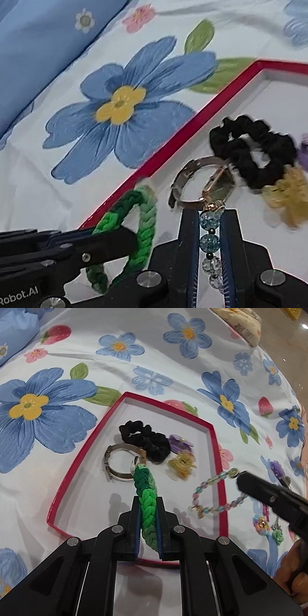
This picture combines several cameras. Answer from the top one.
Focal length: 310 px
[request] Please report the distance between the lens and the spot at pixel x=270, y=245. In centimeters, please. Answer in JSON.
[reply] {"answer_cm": 21.0}
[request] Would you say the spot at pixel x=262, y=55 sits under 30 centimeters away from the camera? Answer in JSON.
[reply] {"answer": false}
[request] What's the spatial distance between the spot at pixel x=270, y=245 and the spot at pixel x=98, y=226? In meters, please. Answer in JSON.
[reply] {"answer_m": 0.122}
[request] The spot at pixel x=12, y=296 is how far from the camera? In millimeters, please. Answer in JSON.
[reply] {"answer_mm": 117}
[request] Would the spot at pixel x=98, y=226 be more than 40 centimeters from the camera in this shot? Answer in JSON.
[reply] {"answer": false}
